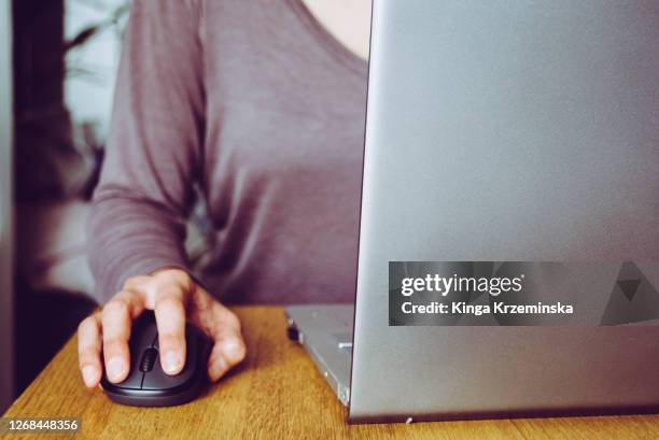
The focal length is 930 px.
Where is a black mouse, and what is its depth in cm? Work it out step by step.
Position in the image: (152, 372)
Opposite edges: (107, 393), (210, 345)
Size in pixels = √((210 - 107)² + (393 - 345)²) = 114 px
True size ≈ 6.6 cm
Distance = focal length · true size / size in pixels = 930 · 6.6 / 114 = 53.8 cm
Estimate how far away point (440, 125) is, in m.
0.47
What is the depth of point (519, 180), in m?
0.48
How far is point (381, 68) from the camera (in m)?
0.46
